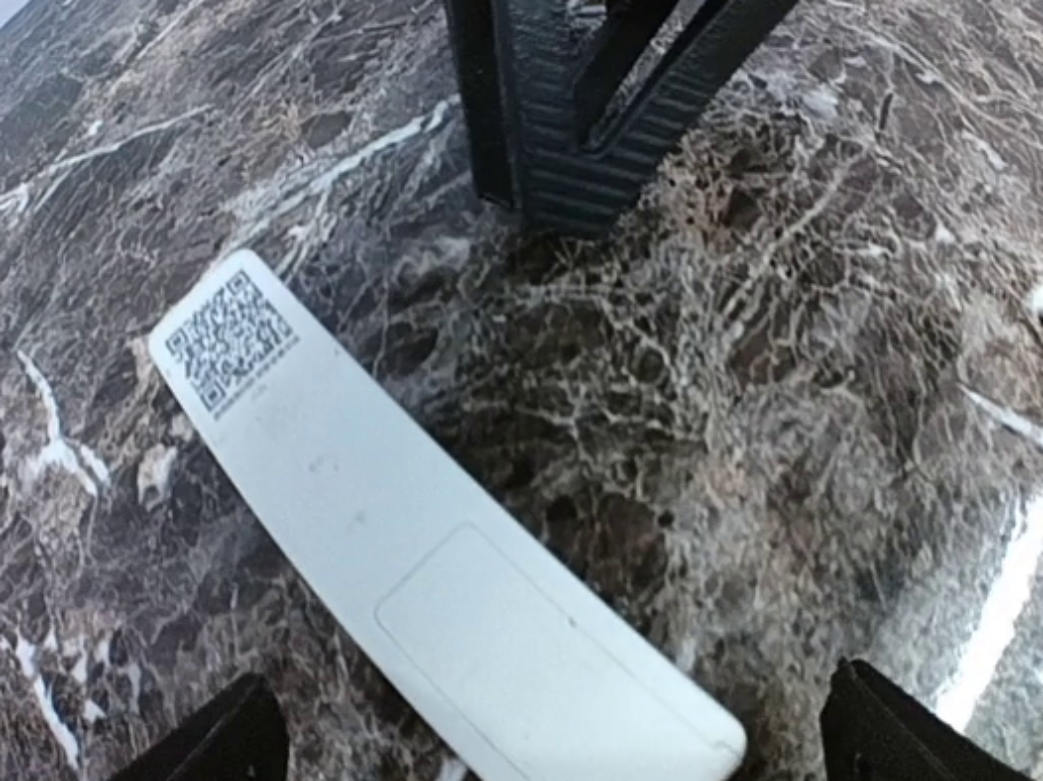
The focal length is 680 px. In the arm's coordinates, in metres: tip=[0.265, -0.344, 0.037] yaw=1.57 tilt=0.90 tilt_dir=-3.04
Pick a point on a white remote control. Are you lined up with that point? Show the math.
White remote control: at (419, 550)
Where the gripper would land if it went straight down: (561, 712)
Error right in the picture ≈ -0.024 m
Error up in the picture ≈ 0.028 m
Picture right, in the arm's axes = (cos(yaw), sin(yaw)) = (cos(1.57), sin(1.57)) = (0.001, 1.000)
Picture up, in the arm's axes = (-sin(yaw), cos(yaw)) = (-1.000, 0.001)
Move = error right × picture right + error up × picture up = -0.024 × (0.001, 1.000) + 0.028 × (-1.000, 0.001) = (-0.028, -0.024) m
Target = tip + move = (0.265, -0.344) + (-0.028, -0.024) = (0.237, -0.368) m
Length of the move = √((-0.028)² + (-0.024)²) = 0.037 m
Lined up (within 0.02 m)? 0.037 ≥ 0.02, so no
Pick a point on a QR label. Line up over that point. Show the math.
QR label: at (231, 335)
Where the gripper would land if it went straight down: (561, 712)
Error right in the picture ≈ -0.071 m
Error up in the picture ≈ 0.073 m
Picture right, in the arm's axes = (cos(yaw), sin(yaw)) = (cos(1.57), sin(1.57)) = (0.001, 1.000)
Picture up, in the arm's axes = (-sin(yaw), cos(yaw)) = (-1.000, 0.001)
Move = error right × picture right + error up × picture up = -0.071 × (0.001, 1.000) + 0.073 × (-1.000, 0.001) = (-0.073, -0.071) m
Target = tip + move = (0.265, -0.344) + (-0.073, -0.071) = (0.192, -0.415) m
Length of the move = √((-0.073)² + (-0.071)²) = 0.102 m
Already lined up (within 0.02 m)? 0.102 ≥ 0.02, so no
